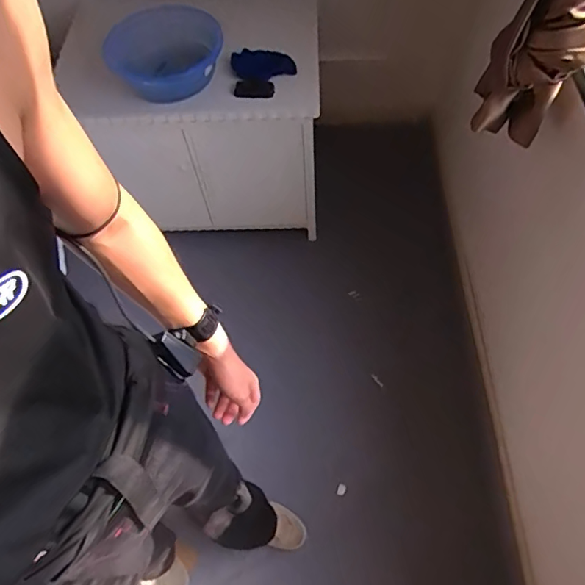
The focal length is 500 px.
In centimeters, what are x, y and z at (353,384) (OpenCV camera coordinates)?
(20.5, 31.2, 170.5)

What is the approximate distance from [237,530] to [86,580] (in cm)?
81.4

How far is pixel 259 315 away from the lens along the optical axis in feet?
6.08

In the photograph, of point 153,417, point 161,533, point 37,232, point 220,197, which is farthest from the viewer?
point 220,197

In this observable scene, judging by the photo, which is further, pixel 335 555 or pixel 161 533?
pixel 335 555

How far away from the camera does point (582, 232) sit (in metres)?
1.15

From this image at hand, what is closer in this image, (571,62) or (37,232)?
(37,232)

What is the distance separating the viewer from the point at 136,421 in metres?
0.52

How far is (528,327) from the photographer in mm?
1410

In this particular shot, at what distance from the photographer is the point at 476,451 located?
1504 millimetres

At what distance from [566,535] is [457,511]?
276 millimetres

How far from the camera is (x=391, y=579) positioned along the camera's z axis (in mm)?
1400

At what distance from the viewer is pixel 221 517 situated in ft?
3.99

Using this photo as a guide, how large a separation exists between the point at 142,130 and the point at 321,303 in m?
0.83

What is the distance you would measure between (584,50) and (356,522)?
4.290ft

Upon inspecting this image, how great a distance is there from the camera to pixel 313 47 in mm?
1554

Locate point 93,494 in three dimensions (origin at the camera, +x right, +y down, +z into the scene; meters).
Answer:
(-0.192, 0.195, 0.485)

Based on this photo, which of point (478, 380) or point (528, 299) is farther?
point (478, 380)

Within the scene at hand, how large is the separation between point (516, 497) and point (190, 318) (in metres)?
1.21

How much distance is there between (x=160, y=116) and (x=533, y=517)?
1.52 meters

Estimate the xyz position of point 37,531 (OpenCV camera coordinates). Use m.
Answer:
(-0.212, 0.199, 0.418)

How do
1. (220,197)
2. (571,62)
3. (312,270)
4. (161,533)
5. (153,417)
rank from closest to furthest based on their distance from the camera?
(153,417) < (571,62) < (161,533) < (220,197) < (312,270)

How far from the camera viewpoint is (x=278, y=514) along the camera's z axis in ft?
4.70
